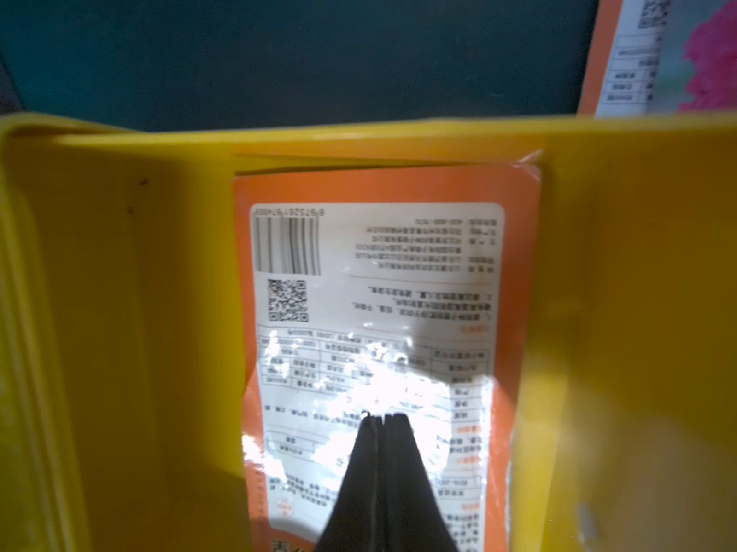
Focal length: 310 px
Input: Give me the range from the camera to the seed bag at (375, 287). Answer in inches. Digits only.
Output: 4.9
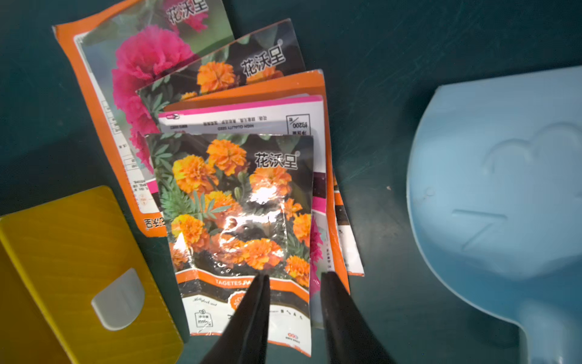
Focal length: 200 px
Input: Give me the range from the camera to the orange seed bag at (236, 205). Answer in inches. Digits only.
Output: 5.4
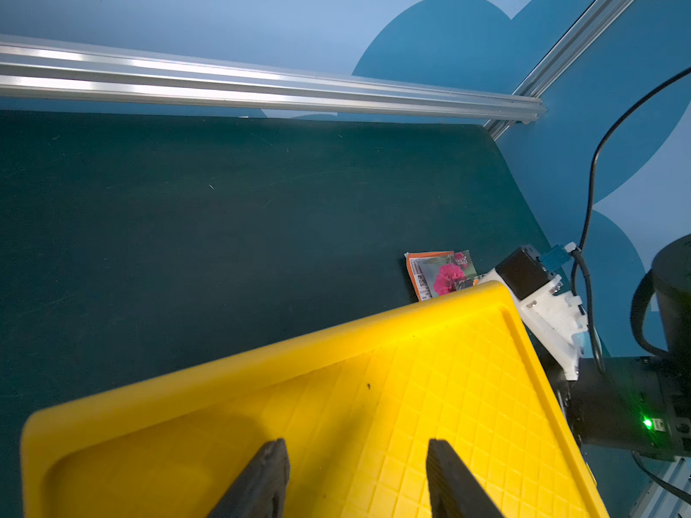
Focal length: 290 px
Input: Give me the range from the camera to the yellow cube cabinet at (353, 358). Answer in inches. Digits only.
Output: 5.1
